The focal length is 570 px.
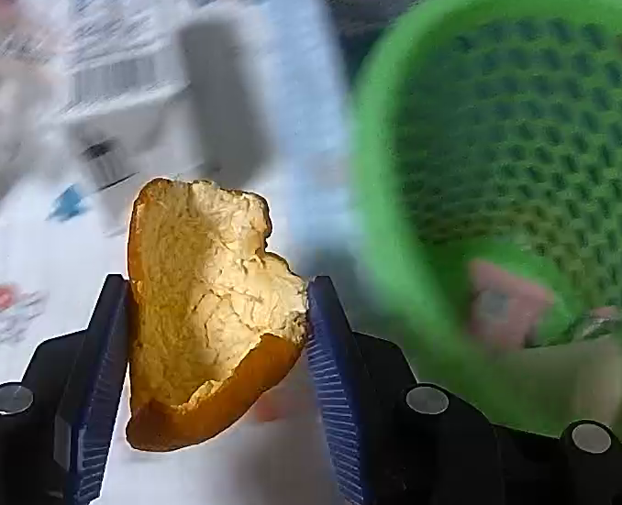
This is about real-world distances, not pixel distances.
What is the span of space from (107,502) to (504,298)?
1.125ft

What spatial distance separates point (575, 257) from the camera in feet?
1.369

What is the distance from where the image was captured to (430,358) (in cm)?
16.9

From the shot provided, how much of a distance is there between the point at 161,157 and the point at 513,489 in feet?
0.490

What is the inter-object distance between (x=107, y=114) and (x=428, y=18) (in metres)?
0.159

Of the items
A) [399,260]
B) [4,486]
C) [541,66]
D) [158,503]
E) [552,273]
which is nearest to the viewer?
[4,486]

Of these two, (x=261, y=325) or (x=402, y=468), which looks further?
(x=261, y=325)

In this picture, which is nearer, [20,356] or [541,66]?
[20,356]

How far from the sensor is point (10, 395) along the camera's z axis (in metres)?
0.078

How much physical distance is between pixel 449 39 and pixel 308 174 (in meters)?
0.109

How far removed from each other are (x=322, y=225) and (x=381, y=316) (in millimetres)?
43

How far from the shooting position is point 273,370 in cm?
11.4

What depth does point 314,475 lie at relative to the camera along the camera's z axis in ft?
0.538

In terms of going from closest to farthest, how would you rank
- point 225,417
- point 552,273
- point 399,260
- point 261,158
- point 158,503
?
point 225,417 → point 158,503 → point 399,260 → point 261,158 → point 552,273

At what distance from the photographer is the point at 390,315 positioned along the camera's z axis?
0.181 meters

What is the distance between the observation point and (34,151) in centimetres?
23.4

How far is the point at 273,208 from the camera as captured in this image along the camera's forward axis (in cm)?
21.5

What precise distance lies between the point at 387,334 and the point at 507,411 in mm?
48

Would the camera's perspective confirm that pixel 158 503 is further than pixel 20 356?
No

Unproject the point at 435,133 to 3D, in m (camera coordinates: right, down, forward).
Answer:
(0.073, -0.067, 0.318)

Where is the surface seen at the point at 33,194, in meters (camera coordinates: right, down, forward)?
(-0.118, -0.022, 0.221)

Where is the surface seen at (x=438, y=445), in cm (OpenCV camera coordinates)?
(1.9, 2.9, 7.9)

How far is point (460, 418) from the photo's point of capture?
8.4cm
